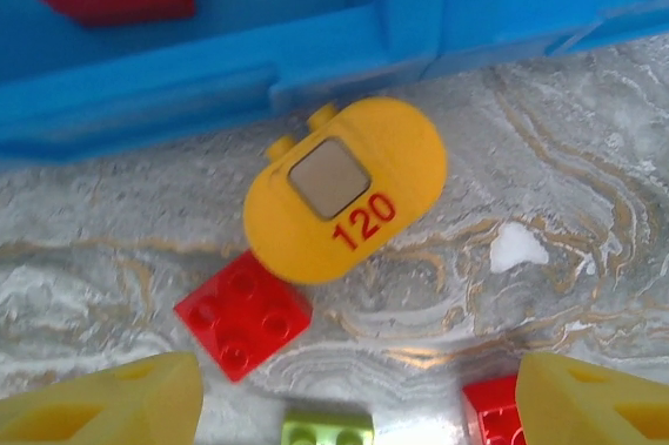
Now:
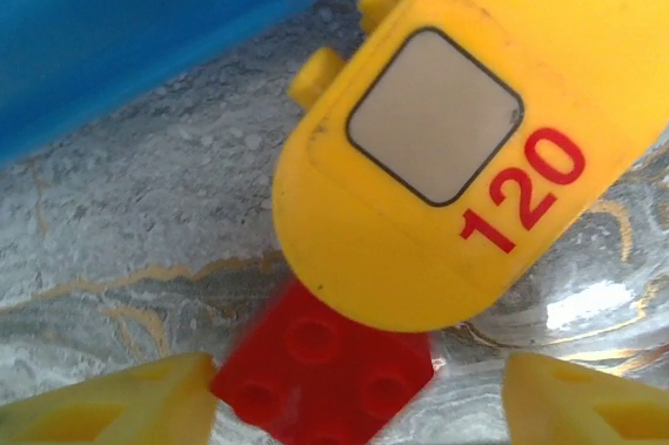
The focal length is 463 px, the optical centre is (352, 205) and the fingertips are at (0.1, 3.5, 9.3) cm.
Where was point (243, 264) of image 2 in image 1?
[212, 249]
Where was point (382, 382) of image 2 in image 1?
[277, 318]
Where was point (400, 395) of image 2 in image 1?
[286, 331]
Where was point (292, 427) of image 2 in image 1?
[218, 341]
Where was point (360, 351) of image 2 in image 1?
[270, 300]
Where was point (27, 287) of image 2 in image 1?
[70, 235]
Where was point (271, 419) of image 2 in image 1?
[207, 332]
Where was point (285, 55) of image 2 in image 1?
[267, 135]
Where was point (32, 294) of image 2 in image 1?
[71, 241]
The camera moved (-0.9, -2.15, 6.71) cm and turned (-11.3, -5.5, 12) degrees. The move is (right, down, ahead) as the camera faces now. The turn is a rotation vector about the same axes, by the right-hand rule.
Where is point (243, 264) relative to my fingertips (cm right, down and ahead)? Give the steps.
In image 1: (212, 249)
Lens distortion: small
Corrected for the turn = (212, 249) rotated by (11.3, 5.5, -12) degrees = (262, 181)
Parallax in y = 181 − 264 = -83 px
Pixels from centre = 181 − 205 = -24 px
Depth = (focal length × move down − pixels from centre × move ahead) ÷ parallax = (463 × (-2.15) − (-24) × 6.71) ÷ (-83) = (-995.45 − (-161.04)) ÷ (-83) = -834.41 ÷ (-83) = 10.1 cm
Right of the camera = (x − centre x) × depth ÷ focal length = (243 − 352) × 10.1 ÷ 463 = -2.4 cm
Down from the camera = (y − centre y) × depth ÷ focal length = (264 − 205) × 10.1 ÷ 463 = 1.3 cm
From the fingertips = (right, down, depth) − fingertips = (-2.4, 1.3, 10.1) − (0.1, 3.5, 9.3) = (-2.5, -2.2, 0.8) cm
Between the fingers? no
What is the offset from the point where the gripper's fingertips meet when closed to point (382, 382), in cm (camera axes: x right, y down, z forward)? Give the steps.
In image 1: (277, 318)
Lens distortion: small
Corrected for the turn = (277, 318) rotated by (11.3, 5.5, -12) degrees = (338, 232)
Parallax in y = 232 − 382 = -150 px
Pixels from centre = 232 − 205 = 27 px
Depth = (focal length × move down − pixels from centre × move ahead) ÷ parallax = (463 × (-2.15) − 27 × 6.71) ÷ (-150) = (-995.45 − 181.17) ÷ (-150) = -1176.62 ÷ (-150) = 7.8 cm
Right of the camera = (x − centre x) × depth ÷ focal length = (382 − 352) × 7.8 ÷ 463 = 0.5 cm
Down from the camera = (y − centre y) × depth ÷ focal length = (382 − 205) × 7.8 ÷ 463 = 3.0 cm
From the fingertips = (right, down, depth) − fingertips = (0.5, 3.0, 7.8) − (0.1, 3.5, 9.3) = (0.4, -0.5, -1.5) cm
Between the fingers? maybe
